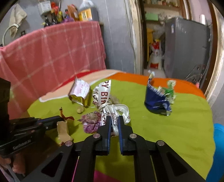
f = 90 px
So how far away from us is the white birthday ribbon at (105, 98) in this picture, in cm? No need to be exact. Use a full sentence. The range from the camera to the white birthday ribbon at (105, 98) is 15 centimetres.
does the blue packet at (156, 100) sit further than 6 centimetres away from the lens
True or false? true
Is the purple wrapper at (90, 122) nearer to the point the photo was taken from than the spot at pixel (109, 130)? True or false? false
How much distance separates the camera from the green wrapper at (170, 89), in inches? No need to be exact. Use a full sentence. In camera coordinates, the green wrapper at (170, 89) has a depth of 6 inches.
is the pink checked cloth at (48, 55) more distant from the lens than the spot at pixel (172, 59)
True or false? false
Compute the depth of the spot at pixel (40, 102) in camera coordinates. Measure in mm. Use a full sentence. The estimated depth of the spot at pixel (40, 102) from the camera is 220 millimetres.
